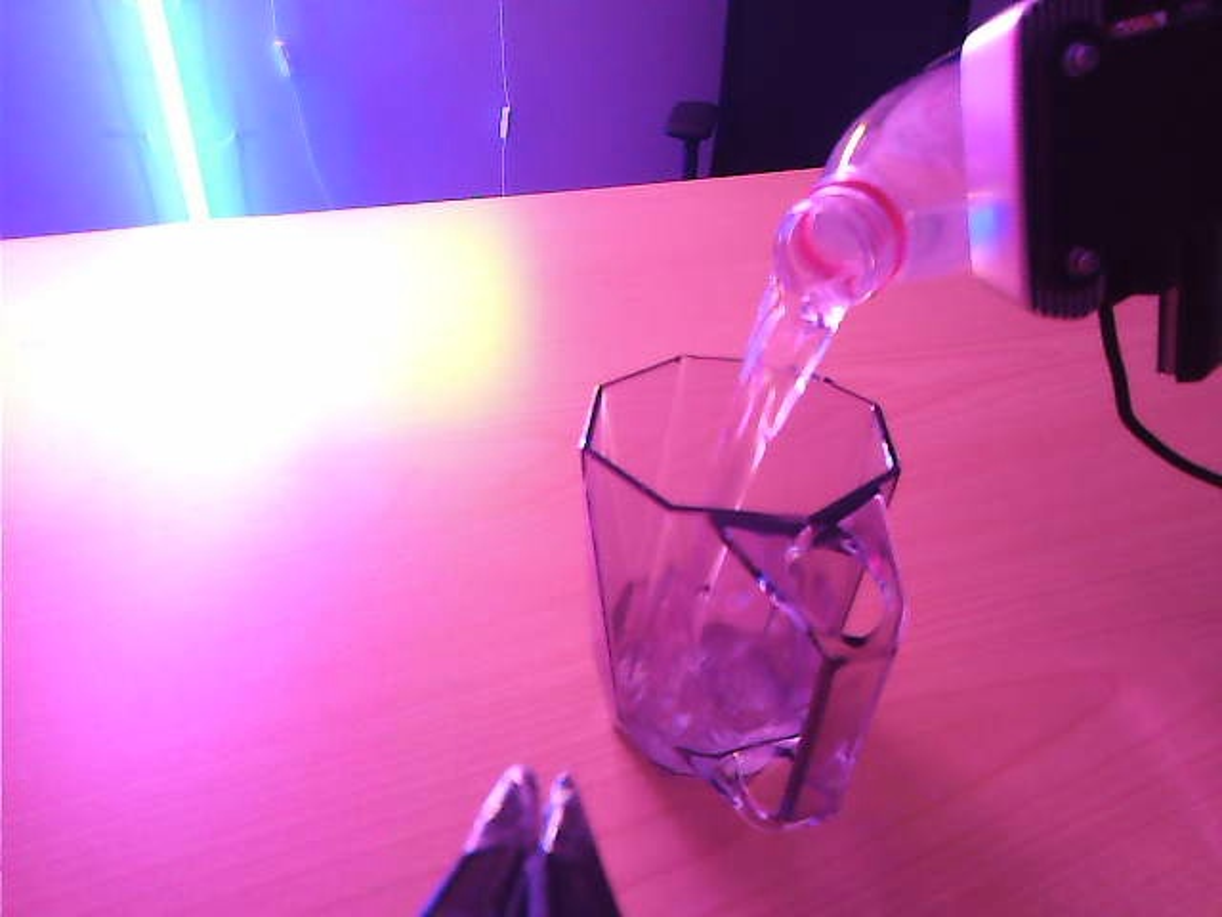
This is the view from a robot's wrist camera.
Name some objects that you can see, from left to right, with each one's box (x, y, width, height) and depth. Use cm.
neon tube light: [137, 0, 73, 220]; 146.9 cm
clear glass pitcher: [582, 357, 325, 470]; 21.3 cm
black chair: [666, 101, 52, 79]; 153.1 cm

